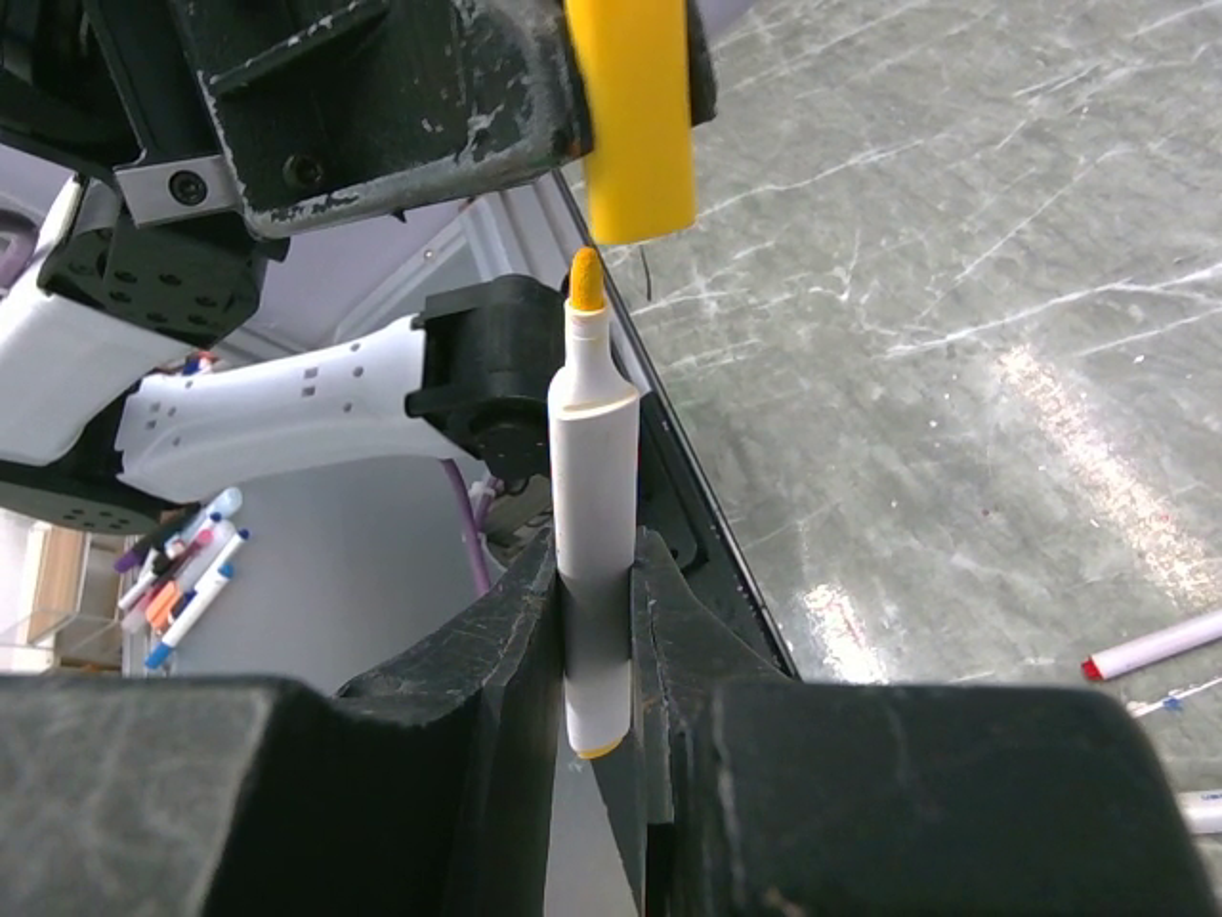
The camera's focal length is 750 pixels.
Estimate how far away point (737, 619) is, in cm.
38.9
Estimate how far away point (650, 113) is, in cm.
7.6
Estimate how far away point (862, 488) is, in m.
0.380
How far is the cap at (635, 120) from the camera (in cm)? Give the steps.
Actual span ≈ 1.1 cm
Endpoints: (593, 123), (692, 118)
Apparent span = √((692 - 593)² + (123 - 118)²) = 99 px
Distance from the camera = focal length × actual span / apparent span = 750 × 1.1 / 99 = 8.3 cm
